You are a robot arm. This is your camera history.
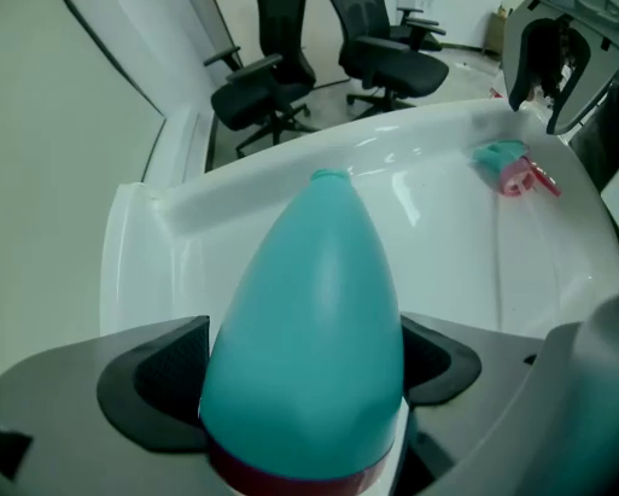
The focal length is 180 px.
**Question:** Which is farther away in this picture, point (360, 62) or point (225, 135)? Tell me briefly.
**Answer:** In this photo, of point (360, 62) and point (225, 135), the more distant one is point (225, 135).

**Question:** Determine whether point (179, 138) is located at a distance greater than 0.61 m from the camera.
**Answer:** yes

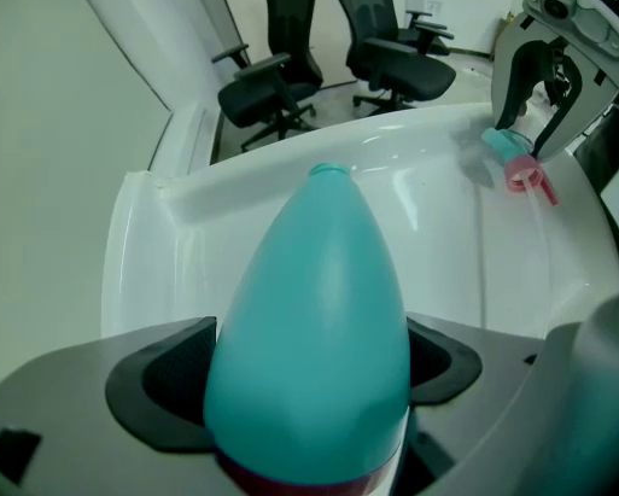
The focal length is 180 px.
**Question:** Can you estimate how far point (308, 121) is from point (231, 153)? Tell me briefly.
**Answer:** Measured point to point, point (231, 153) and point (308, 121) are 0.684 m apart.

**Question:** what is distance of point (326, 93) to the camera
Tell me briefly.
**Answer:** Point (326, 93) sits 1.330 m from the camera.

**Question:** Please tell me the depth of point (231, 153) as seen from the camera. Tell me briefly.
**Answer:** Measured from the camera, point (231, 153) is 1.249 m away.

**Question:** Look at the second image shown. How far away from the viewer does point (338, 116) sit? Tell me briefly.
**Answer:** Relative to the camera, point (338, 116) sits at a depth of 1.227 m.

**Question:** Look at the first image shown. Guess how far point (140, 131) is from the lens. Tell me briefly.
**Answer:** The camera sees point (140, 131) at a depth of 0.704 m.

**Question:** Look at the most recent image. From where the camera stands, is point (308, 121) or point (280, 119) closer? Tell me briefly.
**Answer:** Between point (280, 119) and point (308, 121), the nearer to the camera turns out to be point (280, 119).

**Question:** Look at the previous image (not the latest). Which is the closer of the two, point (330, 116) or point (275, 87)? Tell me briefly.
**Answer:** Of point (275, 87) and point (330, 116), the one nearer the lens is point (275, 87).

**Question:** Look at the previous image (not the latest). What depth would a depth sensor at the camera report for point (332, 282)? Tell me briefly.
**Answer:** Point (332, 282) sits 0.067 m from the camera.

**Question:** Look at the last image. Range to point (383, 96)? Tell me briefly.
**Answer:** The camera sees point (383, 96) at a depth of 1.178 m.

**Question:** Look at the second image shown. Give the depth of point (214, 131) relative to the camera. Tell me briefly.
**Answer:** Point (214, 131) appears at a camera distance of 1.187 m.

